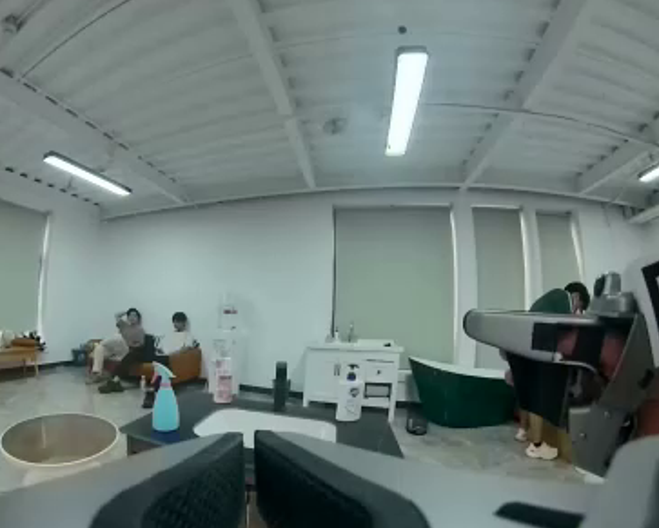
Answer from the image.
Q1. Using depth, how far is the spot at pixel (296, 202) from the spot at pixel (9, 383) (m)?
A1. around 4.37 m

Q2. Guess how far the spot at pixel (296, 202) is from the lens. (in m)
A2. around 3.60 m

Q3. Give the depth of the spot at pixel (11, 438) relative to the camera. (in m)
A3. around 0.56 m

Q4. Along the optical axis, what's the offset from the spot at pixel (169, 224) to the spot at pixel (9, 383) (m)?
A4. around -2.04 m

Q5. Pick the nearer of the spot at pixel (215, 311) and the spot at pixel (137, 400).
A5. the spot at pixel (137, 400)

